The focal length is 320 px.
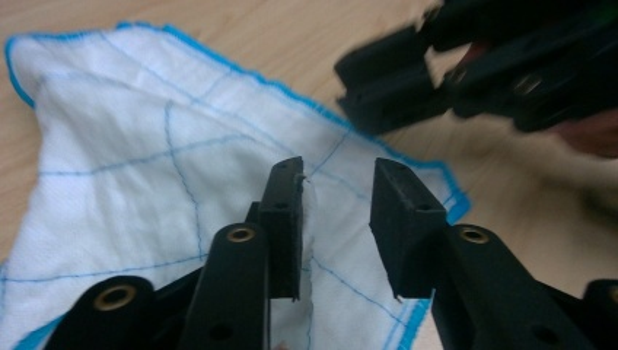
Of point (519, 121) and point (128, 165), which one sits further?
point (128, 165)

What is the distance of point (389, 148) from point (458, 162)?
0.04m

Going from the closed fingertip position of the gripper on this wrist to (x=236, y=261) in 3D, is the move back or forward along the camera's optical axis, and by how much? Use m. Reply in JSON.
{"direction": "back", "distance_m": 0.049}

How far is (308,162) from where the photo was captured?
0.19 metres

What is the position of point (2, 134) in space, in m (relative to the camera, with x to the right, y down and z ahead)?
(-0.171, -0.023, 0.175)

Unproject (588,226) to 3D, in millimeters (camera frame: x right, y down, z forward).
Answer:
(164, 30, 185)

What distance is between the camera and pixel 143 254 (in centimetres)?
14.5

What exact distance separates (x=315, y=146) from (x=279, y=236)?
0.411ft

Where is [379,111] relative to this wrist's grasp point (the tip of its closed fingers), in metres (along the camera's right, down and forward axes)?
(0.019, -0.028, 0.018)

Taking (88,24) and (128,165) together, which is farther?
(88,24)

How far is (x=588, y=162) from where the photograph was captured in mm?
213

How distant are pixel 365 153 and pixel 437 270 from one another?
12.9 cm

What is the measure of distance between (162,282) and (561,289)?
0.19 meters

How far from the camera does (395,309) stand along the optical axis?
0.14 m

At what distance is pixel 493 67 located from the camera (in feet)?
0.33

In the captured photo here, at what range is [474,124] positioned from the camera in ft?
0.73

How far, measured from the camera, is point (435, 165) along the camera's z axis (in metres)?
0.20

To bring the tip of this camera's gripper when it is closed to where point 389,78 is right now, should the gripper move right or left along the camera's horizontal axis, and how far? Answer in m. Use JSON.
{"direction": "right", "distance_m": 0.024}

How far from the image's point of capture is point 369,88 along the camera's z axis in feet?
0.45

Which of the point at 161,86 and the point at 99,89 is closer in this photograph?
the point at 99,89

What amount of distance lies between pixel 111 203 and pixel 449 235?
0.502 feet

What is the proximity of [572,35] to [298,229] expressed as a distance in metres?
0.10

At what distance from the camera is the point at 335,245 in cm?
15.9

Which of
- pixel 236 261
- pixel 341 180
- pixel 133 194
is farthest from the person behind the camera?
pixel 341 180

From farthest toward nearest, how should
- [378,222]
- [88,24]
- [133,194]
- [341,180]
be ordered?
[88,24] → [341,180] → [133,194] → [378,222]

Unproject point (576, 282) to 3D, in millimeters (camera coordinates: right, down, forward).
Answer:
(140, 56, 164)

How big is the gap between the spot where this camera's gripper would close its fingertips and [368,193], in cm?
7.4
